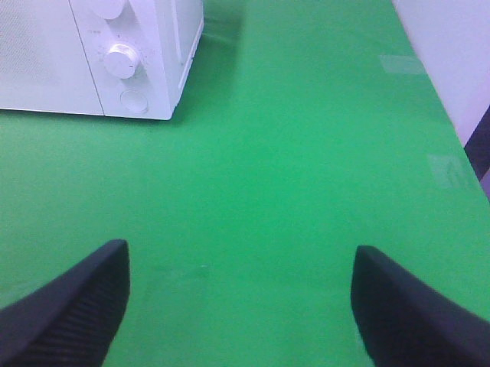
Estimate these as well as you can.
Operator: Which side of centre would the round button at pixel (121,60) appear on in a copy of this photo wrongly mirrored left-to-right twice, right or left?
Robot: left
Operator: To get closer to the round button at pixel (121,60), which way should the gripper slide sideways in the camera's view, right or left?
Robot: left
